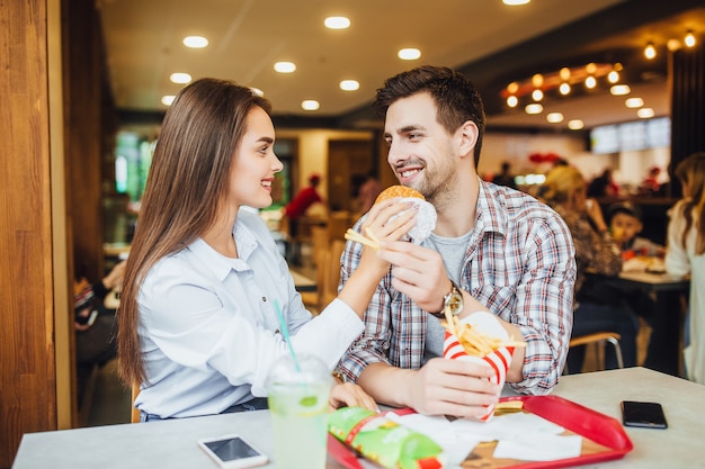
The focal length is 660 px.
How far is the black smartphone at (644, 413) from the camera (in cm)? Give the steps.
Edge pixels: (621, 414), (665, 417)
True size across the line of sight ~ 9.0 cm
Size in pixels = sqrt((665 - 621)**2 + (417 - 414)**2) = 44 px
Distance from the camera = focal length * true size / size in pixels = 660 * 9.0 / 44 = 135.0 cm
